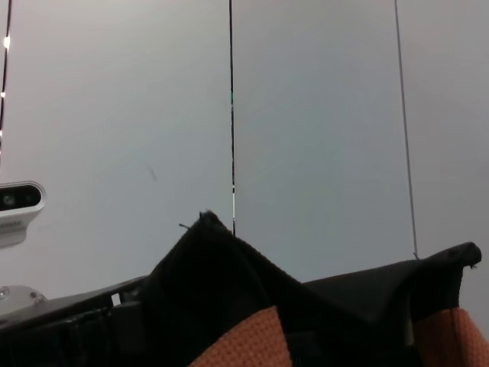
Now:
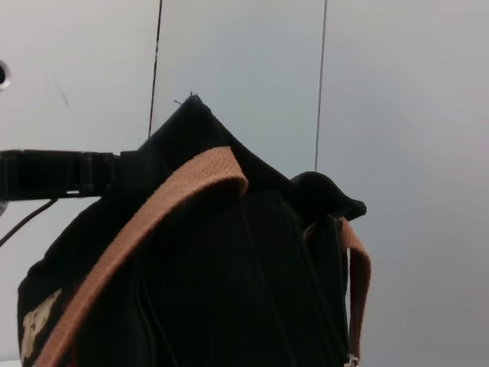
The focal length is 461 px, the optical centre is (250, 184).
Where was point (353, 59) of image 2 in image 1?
[440, 103]
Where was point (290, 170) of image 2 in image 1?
[386, 227]
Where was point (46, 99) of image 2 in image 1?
[137, 181]
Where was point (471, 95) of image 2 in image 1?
out of view
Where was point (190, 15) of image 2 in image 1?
[262, 81]
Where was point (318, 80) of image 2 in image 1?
[404, 129]
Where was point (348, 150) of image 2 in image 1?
[450, 201]
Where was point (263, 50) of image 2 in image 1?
[340, 105]
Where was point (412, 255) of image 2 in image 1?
out of view
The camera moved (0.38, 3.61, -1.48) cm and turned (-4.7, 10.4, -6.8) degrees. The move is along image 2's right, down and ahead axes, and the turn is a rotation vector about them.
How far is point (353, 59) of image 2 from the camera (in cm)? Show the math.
Same point in image 1: (440, 103)
Lens distortion: small
Without the rotation = (440, 103) rotated by (4.7, -10.4, 6.8) degrees = (360, 87)
Shift in y = 87 − 59 = 28 px
Pixels from centre = 87 − 184 = -97 px
Depth = (focal length × move down − pixels from centre × move ahead) / shift = (461 × 3.61 − (-97) × (-1.48)) / 28 = (1664.21 − 143.56) / 28 = 1520.65 / 28 = 54.3 cm
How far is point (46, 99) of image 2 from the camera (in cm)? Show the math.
Same point in image 1: (137, 181)
Lens distortion: small
Without the rotation = (137, 181) rotated by (4.7, -10.4, 6.8) degrees = (46, 122)
Shift in y = 122 − 99 = 23 px
Pixels from centre = 122 − 184 = -62 px
Depth = (focal length × move down − pixels from centre × move ahead) / shift = (461 × 3.61 − (-62) × (-1.48)) / 23 = (1664.21 − 91.76) / 23 = 1572.45 / 23 = 68.4 cm
